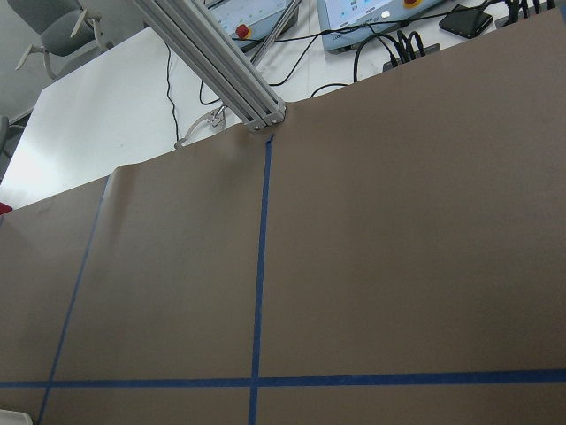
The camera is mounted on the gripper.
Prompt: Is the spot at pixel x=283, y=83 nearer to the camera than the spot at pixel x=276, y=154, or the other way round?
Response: the spot at pixel x=276, y=154

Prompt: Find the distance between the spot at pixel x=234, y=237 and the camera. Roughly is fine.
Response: approximately 582 millimetres

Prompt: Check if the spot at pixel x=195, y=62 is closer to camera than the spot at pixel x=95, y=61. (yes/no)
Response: yes

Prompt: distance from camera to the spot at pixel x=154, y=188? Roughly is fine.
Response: approximately 737 millimetres

